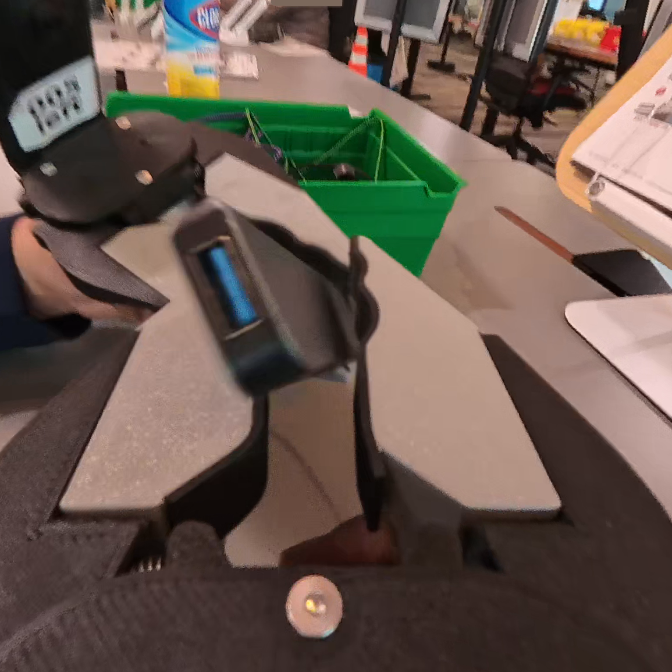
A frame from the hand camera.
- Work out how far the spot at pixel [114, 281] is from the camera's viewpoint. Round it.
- Around 0.16 meters
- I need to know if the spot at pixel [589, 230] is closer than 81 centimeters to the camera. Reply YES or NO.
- YES
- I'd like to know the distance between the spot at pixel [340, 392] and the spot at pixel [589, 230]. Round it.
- Around 0.43 meters
